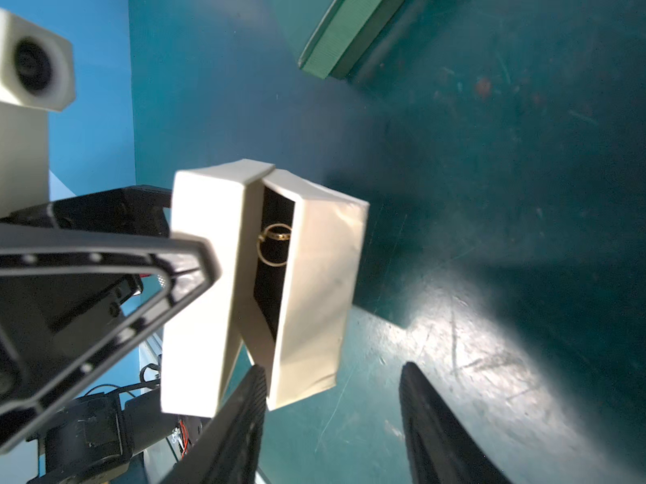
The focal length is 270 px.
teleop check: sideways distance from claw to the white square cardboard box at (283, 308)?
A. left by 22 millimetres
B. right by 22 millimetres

A.

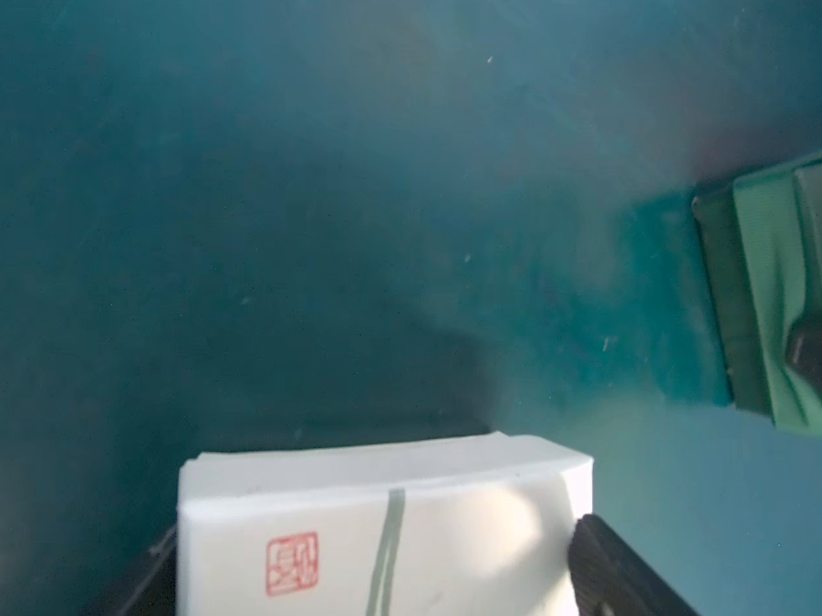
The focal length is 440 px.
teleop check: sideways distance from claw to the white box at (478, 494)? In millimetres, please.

right by 18 millimetres

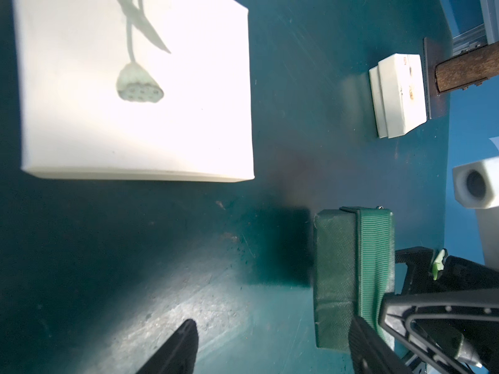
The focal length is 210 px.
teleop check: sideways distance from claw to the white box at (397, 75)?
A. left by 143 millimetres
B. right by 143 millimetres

B.

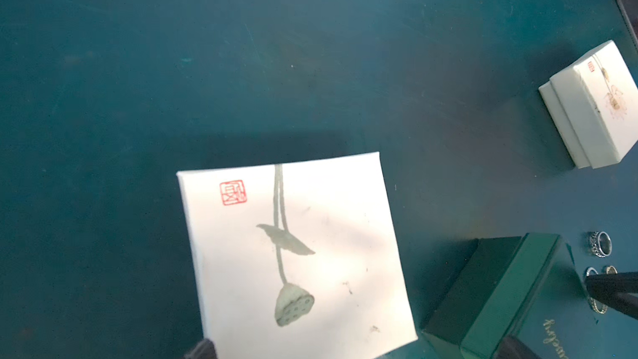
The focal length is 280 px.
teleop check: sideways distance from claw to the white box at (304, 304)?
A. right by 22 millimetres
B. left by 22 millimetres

B.

